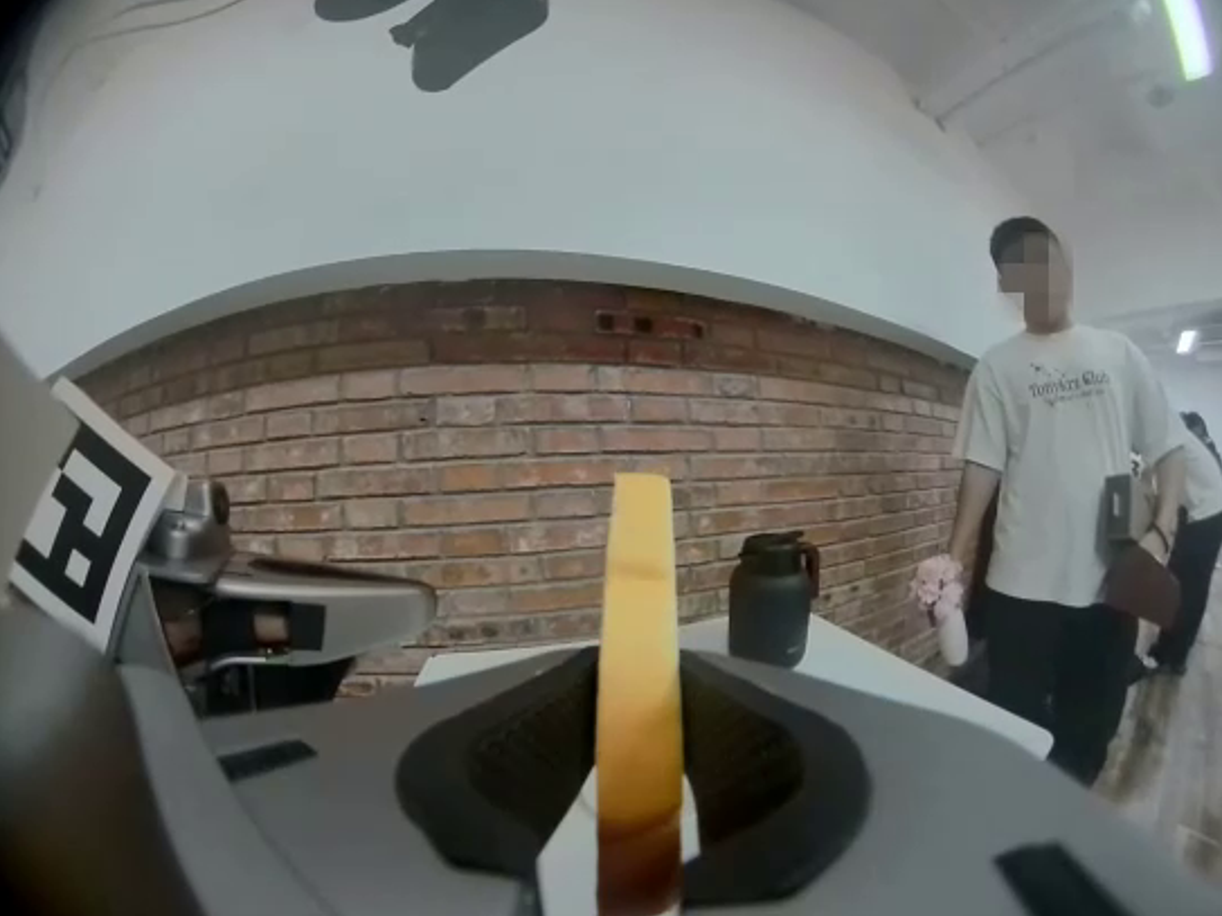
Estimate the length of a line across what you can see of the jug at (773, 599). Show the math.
Real size ≈ 12.7 cm
Opposite edges: (730, 599), (811, 599)
Size in pixels = 811 - 730 = 81 px
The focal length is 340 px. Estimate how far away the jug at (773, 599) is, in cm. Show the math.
Depth = focal length × real size / size in pixels = 340 × 12.7 / 81 = 53.3 cm
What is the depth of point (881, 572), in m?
0.897
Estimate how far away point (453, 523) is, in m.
0.549
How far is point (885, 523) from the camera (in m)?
0.888
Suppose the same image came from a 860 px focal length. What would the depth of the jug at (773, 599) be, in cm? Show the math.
Depth = focal length × real size / size in pixels = 860 × 12.7 / 81 = 134.8 cm
